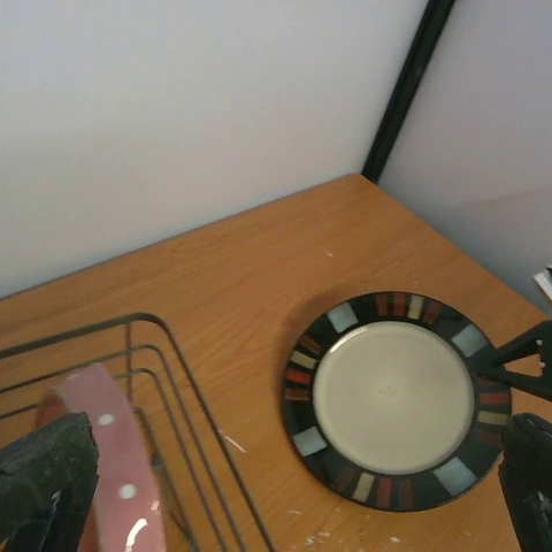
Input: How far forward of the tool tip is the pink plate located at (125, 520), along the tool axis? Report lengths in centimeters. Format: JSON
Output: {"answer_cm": 6.9}
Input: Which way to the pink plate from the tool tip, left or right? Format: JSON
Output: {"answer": "left"}
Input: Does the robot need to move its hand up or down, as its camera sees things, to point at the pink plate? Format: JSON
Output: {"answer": "down"}
